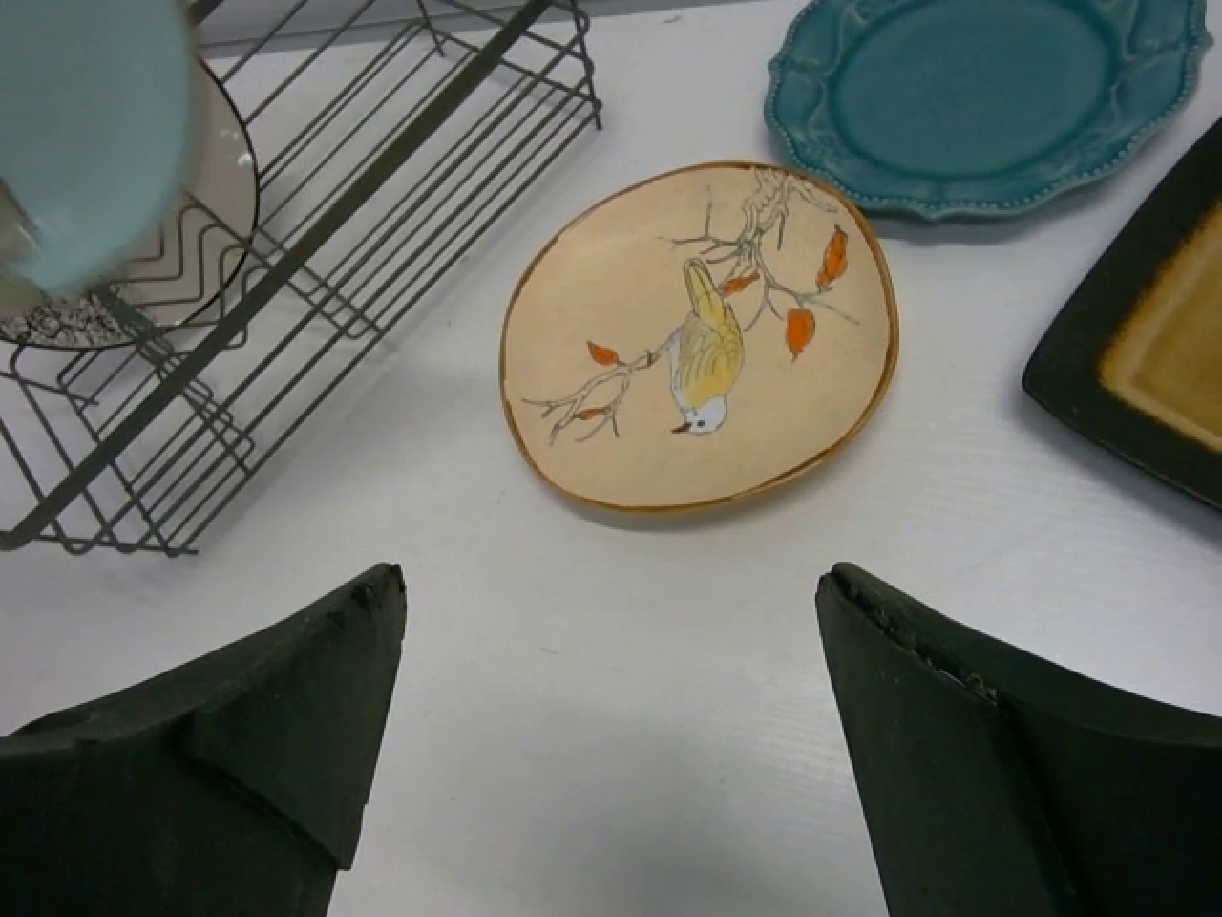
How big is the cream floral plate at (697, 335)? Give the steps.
Physical size ≈ 19.2 cm
Edges: (503, 385), (892, 288)
Apparent size = √((892 − 503)² + (385 − 288)²) = 401 px
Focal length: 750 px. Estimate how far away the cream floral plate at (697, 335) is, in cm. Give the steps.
Distance from the camera = focal length × physical size / apparent size = 750 × 19.2 / 401 = 35.9 cm
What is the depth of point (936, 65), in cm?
39.4
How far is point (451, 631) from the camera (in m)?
0.364
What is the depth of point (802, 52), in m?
0.413
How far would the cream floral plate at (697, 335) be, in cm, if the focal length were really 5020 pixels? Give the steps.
Distance from the camera = focal length × physical size / apparent size = 5020 × 19.2 / 401 = 240.4 cm
